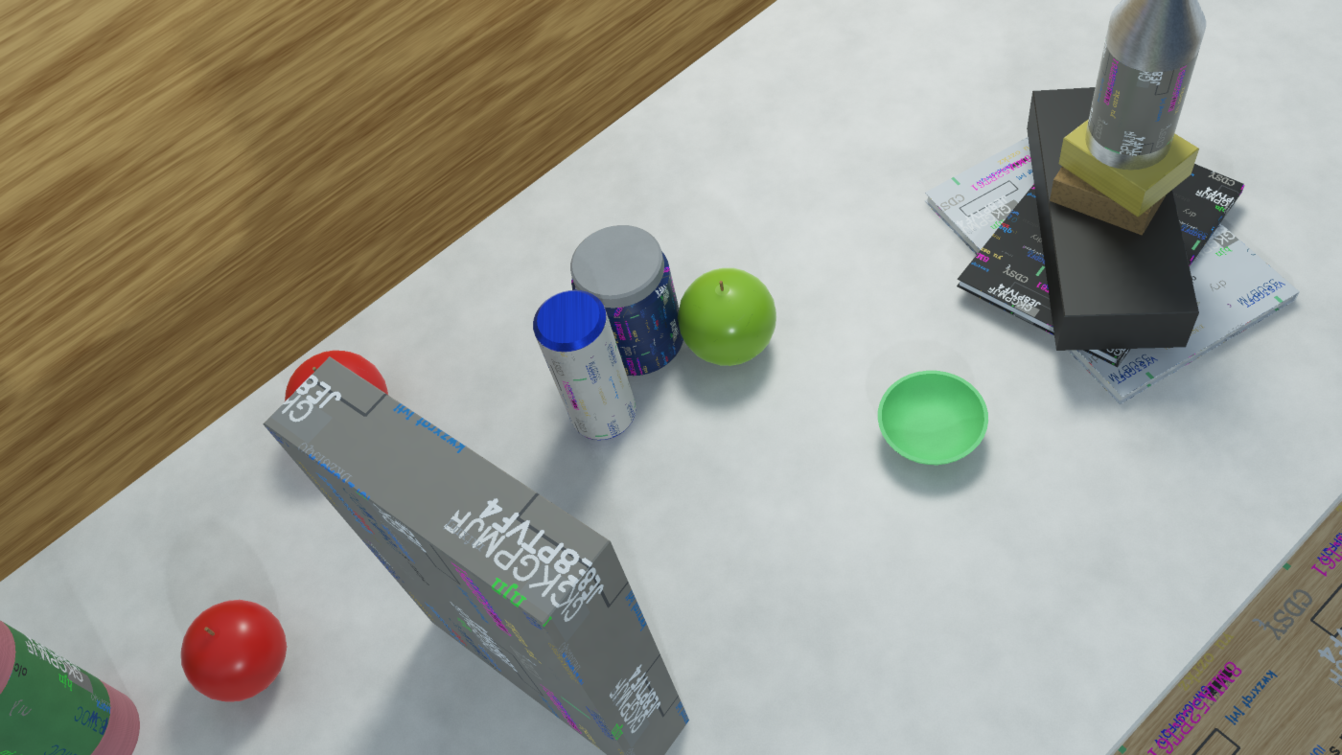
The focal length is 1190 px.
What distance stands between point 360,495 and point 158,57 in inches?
28.44

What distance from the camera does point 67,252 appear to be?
1.186 meters

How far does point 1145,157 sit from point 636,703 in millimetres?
516

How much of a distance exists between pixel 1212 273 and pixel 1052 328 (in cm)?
13.5

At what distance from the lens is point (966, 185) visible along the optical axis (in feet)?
3.299

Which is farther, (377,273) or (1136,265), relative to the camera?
(377,273)

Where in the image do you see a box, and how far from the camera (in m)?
(1102, 258), 0.879 m

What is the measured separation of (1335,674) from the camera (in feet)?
5.349

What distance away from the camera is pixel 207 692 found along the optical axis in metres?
0.823

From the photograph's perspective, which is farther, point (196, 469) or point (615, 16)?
point (615, 16)

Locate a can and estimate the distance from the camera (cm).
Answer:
(585, 363), 84.2 cm

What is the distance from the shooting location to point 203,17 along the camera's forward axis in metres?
1.137

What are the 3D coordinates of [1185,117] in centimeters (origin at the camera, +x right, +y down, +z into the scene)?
(44.5, -22.5, 102.6)

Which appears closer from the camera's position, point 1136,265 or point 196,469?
point 1136,265

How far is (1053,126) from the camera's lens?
3.127 ft

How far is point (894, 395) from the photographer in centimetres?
89.9

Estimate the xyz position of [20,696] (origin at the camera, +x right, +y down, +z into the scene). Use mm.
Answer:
(-405, 199, 739)

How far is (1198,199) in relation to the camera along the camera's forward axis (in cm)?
95.0

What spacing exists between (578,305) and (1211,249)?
19.80 inches
